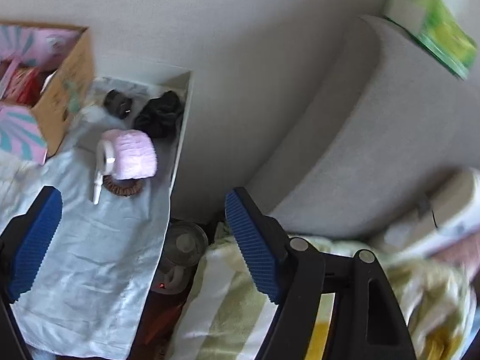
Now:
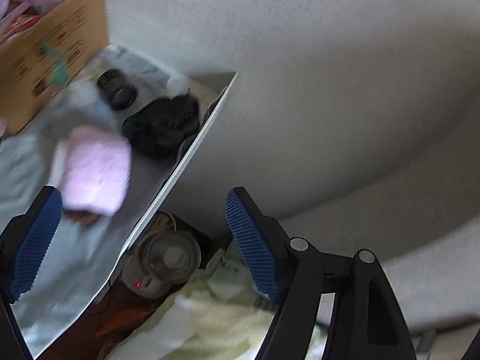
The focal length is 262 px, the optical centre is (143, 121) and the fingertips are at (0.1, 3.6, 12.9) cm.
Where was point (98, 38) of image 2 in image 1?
[89, 74]
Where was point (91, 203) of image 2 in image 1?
[140, 172]
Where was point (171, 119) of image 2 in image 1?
[167, 107]
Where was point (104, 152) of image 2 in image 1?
[135, 138]
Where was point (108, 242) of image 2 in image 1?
[155, 200]
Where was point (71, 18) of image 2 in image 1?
[78, 60]
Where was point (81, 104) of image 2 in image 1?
[96, 121]
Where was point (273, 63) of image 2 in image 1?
[214, 57]
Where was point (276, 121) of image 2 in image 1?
[227, 95]
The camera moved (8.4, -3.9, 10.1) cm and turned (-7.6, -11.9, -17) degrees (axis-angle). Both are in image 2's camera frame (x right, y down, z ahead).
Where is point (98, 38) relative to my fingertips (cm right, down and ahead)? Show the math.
In image 1: (89, 74)
Lens distortion: small
Without the rotation = (89, 74) rotated by (7.6, 11.9, 17) degrees = (164, 32)
Parallax in x = 164 − 98 = 66 px
Pixels from centre = 164 − 143 = 21 px
Depth = (focal length × move right − pixels from centre × move ahead) / parallax = (262 × 8.4 − 21 × 10.1) / 66 = (2200.8 − 212.1) / 66 = 1988.7 / 66 = 30.1 cm
Right of the camera ≈ -5.3 cm
Down from the camera ≈ -10.0 cm
Offset = (right, down, depth) − fingertips = (-5.3, -10.0, 30.1) − (0.1, 3.6, 12.9) = (-5.4, -13.6, 17.2) cm
Is that point where the fingertips would close? no
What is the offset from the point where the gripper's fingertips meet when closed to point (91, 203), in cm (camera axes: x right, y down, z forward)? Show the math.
In image 1: (140, 172)
Lens distortion: small
Without the rotation = (140, 172) rotated by (7.6, 11.9, 17) degrees = (184, 142)
Parallax in x = 184 − 91 = 93 px
Pixels from centre = 184 − 143 = 41 px
Depth = (focal length × move right − pixels from centre × move ahead) / parallax = (262 × 8.4 − 41 × 10.1) / 93 = (2200.8 − 414.1) / 93 = 1786.7 / 93 = 19.2 cm
Right of the camera ≈ -4.0 cm
Down from the camera ≈ 6.4 cm
Offset = (right, down, depth) − fingertips = (-4.0, 6.4, 19.2) − (0.1, 3.6, 12.9) = (-4.1, 2.8, 6.3) cm
Is that point where the fingertips would close? no
